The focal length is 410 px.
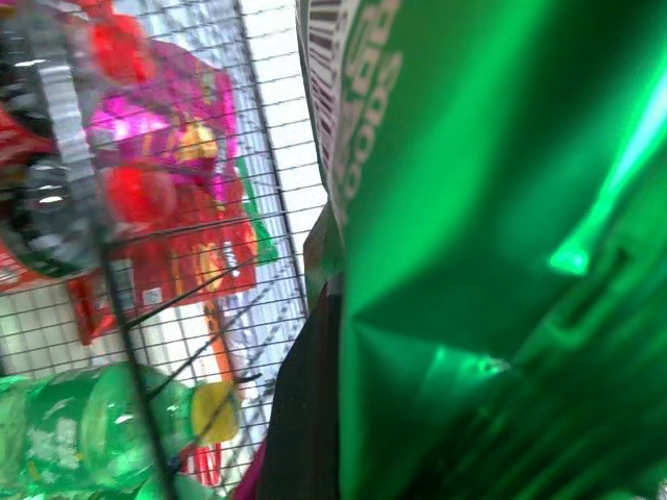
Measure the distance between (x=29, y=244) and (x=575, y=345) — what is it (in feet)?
0.73

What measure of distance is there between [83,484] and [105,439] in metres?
0.02

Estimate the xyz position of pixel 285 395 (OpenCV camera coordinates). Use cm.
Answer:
(-0.8, 2.5, 7.0)

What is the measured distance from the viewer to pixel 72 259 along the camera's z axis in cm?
21.0

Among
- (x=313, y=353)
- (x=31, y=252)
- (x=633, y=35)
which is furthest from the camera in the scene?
(x=31, y=252)

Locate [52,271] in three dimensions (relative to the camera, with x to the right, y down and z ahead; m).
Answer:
(-0.145, 0.012, 0.212)

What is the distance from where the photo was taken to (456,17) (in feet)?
0.17

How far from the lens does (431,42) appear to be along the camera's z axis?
0.06 metres

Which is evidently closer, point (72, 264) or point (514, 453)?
point (514, 453)

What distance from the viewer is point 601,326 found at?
0.05 metres

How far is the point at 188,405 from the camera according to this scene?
0.21m

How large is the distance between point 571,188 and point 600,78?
0.01 m

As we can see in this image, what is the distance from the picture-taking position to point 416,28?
0.212 ft

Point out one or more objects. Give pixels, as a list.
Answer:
- green foil [490, 261]

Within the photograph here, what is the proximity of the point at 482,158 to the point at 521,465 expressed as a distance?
43 mm

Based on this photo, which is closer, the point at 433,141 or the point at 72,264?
the point at 433,141

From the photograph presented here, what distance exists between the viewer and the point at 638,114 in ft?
0.15

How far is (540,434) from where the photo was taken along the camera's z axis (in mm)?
56
